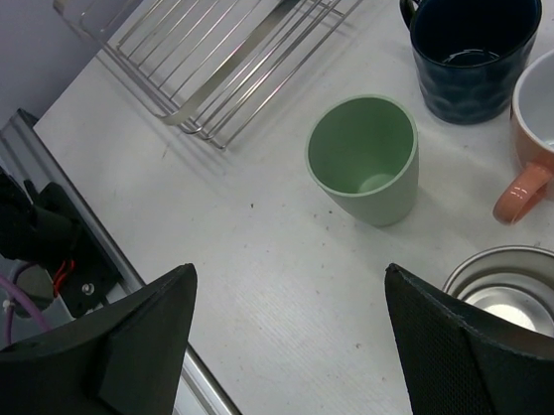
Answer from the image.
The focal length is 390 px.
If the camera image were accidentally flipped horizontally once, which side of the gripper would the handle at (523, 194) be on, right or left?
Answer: left
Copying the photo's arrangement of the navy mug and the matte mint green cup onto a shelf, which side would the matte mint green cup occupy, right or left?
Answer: left
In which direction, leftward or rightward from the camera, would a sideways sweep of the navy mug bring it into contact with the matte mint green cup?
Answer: leftward
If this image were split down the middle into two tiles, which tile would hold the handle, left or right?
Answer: right
